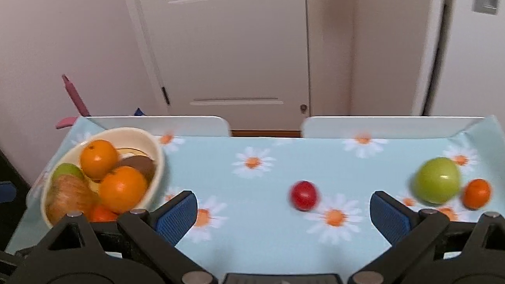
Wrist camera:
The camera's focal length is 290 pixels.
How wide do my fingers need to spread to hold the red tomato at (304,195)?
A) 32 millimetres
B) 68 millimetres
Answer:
A)
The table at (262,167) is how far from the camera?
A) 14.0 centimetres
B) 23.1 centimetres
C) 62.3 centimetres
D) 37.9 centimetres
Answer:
D)
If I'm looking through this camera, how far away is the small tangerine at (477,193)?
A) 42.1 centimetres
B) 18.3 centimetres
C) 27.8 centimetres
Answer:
C)
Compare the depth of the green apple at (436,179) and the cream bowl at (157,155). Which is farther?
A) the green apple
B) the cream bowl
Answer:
B)
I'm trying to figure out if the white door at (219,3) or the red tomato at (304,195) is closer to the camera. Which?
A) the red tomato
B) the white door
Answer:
A)
